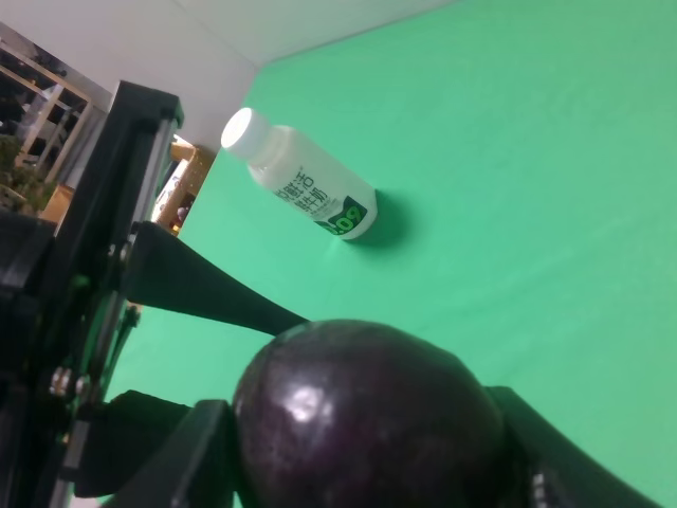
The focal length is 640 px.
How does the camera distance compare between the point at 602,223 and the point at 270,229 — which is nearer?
the point at 602,223

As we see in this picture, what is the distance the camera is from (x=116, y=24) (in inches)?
37.81

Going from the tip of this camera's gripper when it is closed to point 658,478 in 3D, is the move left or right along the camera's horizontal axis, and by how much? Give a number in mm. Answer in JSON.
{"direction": "right", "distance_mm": 44}

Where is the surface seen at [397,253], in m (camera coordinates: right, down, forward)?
(0.050, -0.004, 0.520)

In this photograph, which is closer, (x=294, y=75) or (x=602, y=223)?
(x=602, y=223)

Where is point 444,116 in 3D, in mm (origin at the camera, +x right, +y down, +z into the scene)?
(96, -126, 568)

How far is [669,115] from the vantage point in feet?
1.35

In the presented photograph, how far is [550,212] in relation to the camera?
0.44 metres

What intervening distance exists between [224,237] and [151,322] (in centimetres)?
13.4

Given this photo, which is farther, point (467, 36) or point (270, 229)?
point (270, 229)

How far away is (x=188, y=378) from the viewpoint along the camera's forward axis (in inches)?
25.15

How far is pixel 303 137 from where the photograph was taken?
517 millimetres

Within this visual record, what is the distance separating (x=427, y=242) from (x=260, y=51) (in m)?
0.50

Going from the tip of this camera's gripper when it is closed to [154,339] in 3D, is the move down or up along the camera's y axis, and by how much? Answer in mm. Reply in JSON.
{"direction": "down", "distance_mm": 61}

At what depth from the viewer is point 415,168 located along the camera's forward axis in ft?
1.83

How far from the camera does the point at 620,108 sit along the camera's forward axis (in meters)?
0.44

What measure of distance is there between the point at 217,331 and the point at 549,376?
0.36 meters

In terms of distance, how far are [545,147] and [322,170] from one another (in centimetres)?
17.2

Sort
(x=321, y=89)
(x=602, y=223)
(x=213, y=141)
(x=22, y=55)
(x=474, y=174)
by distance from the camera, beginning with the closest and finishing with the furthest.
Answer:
(x=602, y=223), (x=474, y=174), (x=321, y=89), (x=213, y=141), (x=22, y=55)

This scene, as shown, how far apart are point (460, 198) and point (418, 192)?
0.158 ft

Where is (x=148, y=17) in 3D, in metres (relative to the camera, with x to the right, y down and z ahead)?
(-0.265, -0.340, 0.909)

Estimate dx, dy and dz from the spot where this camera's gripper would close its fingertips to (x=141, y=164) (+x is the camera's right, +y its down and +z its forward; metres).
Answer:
(-0.067, -0.061, 0.084)

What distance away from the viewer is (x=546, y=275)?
1.359 ft

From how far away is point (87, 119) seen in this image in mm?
4257

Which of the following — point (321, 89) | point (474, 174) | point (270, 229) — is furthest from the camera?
point (321, 89)

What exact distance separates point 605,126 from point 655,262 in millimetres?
118

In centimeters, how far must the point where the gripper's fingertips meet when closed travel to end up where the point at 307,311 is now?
44.4
